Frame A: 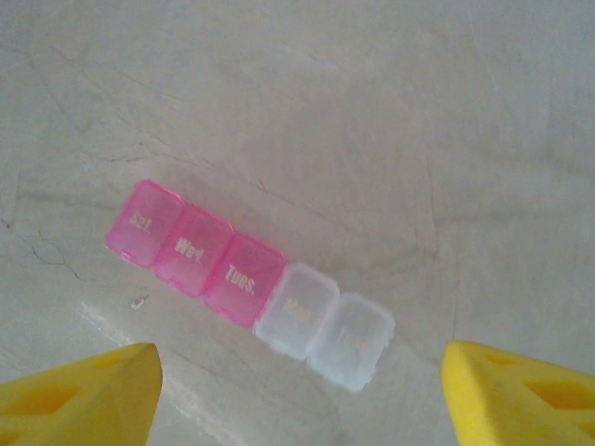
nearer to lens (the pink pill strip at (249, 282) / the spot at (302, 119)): The pink pill strip at (249, 282).
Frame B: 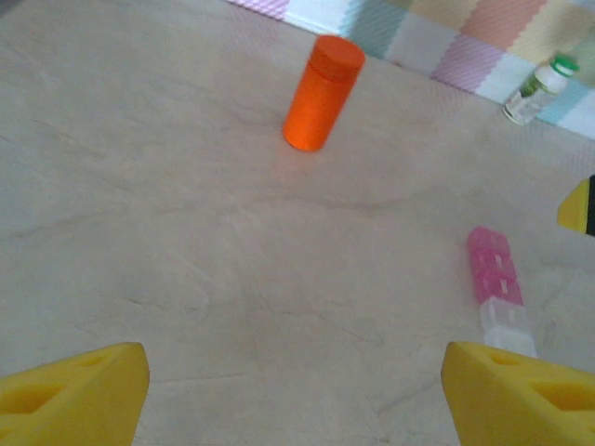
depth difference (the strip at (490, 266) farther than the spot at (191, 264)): 6.9 cm.
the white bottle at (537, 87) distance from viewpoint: 57.1 cm.
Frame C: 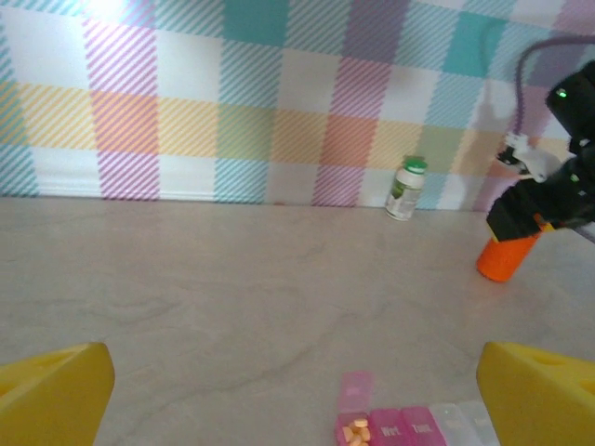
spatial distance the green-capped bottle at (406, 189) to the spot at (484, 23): 28.5 cm.
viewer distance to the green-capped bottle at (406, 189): 63.8 cm.
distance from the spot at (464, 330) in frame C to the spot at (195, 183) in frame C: 44.9 cm.
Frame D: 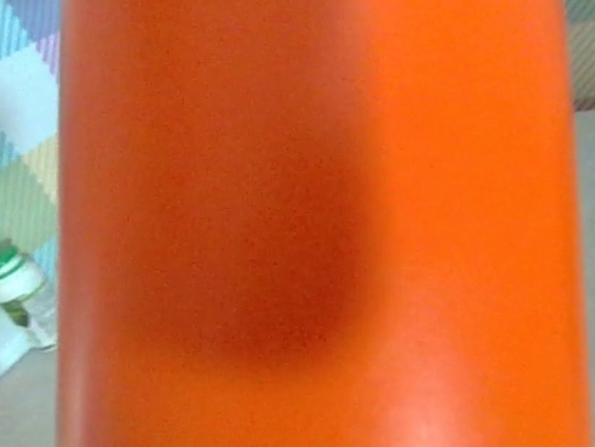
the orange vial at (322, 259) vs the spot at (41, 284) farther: The spot at (41, 284).
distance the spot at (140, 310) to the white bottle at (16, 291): 56.2 cm.
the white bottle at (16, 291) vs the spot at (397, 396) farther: The white bottle at (16, 291).
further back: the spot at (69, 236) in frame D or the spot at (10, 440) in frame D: The spot at (10, 440) in frame D.
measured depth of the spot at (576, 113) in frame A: 19.4 cm.
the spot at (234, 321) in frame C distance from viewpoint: 40.1 cm.
